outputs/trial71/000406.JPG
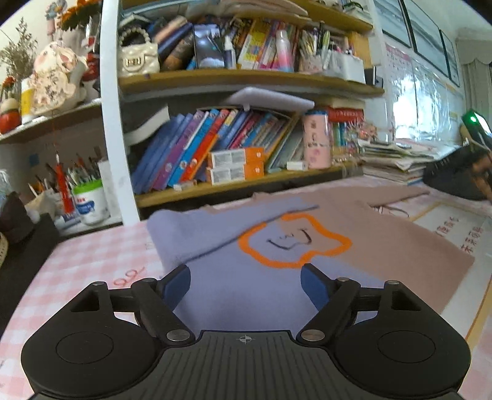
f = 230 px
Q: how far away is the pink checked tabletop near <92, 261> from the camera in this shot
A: 31.5 cm
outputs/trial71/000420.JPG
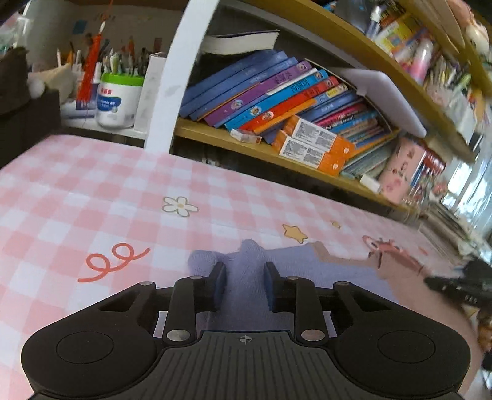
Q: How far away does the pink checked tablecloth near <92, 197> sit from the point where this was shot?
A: 19.1 cm
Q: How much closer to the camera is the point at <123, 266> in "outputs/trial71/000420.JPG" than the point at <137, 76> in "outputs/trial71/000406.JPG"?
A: 25.4 cm
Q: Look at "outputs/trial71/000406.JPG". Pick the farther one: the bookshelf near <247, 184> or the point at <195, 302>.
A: the bookshelf near <247, 184>
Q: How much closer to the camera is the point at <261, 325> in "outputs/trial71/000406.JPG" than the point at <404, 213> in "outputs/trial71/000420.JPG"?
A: 35.9 cm
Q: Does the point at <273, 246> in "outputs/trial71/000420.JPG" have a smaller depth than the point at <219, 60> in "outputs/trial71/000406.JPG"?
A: yep
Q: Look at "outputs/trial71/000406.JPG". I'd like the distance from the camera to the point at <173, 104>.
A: 58.6 cm
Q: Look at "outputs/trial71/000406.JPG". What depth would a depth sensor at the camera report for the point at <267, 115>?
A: 61.9 cm
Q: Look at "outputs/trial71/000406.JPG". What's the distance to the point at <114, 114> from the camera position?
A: 39.2 cm
